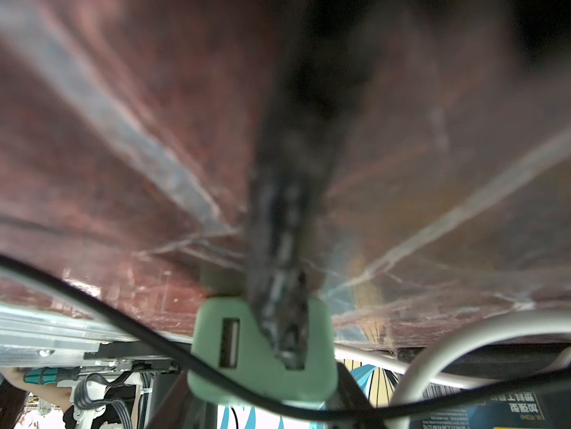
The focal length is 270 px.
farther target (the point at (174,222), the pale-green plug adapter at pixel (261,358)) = pale-green plug adapter at pixel (261,358)
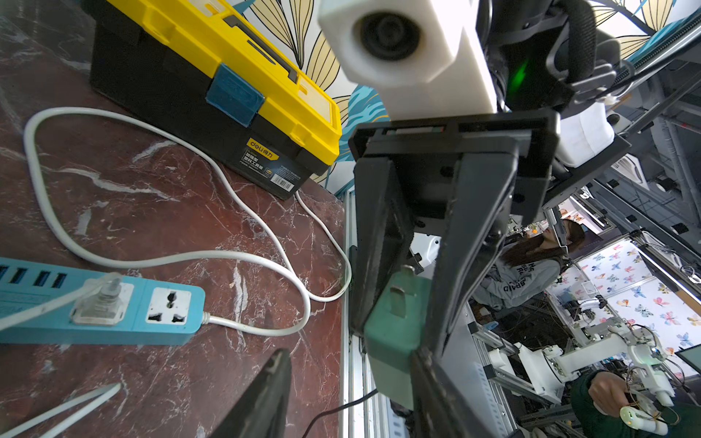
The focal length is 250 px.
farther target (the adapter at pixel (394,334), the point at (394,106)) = point at (394,106)
